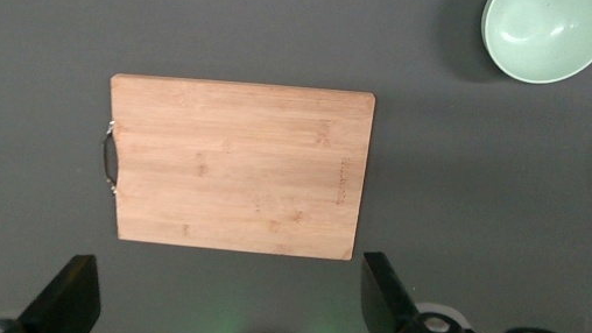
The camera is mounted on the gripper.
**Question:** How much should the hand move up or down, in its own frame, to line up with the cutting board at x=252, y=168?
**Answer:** You'd move 4.9 cm down.

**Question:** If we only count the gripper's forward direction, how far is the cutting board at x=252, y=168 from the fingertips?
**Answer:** Around 42.7 cm to go.

